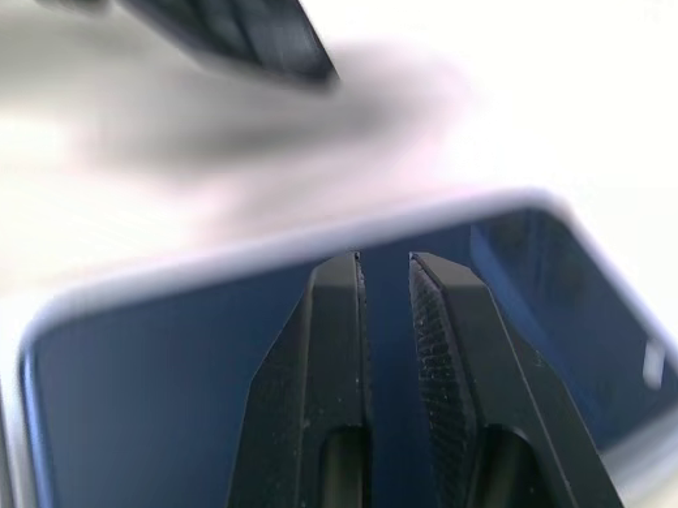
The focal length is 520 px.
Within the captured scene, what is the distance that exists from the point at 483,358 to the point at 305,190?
130mm

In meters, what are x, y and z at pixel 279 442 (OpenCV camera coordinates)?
(-0.007, 0.021, 0.059)

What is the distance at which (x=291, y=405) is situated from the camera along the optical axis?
61 mm

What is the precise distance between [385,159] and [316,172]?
3.2cm

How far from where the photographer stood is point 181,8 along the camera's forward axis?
4.53 inches

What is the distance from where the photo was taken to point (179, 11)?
0.378ft

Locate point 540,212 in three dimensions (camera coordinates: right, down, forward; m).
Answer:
(0.071, -0.015, 0.182)

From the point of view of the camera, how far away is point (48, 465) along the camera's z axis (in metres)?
0.096

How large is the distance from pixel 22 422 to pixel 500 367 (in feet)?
0.298

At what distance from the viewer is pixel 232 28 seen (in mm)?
119

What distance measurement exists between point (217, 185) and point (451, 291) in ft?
0.406

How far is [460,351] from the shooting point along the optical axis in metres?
0.066

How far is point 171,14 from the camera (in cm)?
11.6

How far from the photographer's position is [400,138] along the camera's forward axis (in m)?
0.221

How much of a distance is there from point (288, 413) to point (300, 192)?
0.430 ft

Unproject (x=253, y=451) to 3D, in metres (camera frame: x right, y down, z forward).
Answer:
(-0.010, 0.022, 0.059)

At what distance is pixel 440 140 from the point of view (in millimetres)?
227
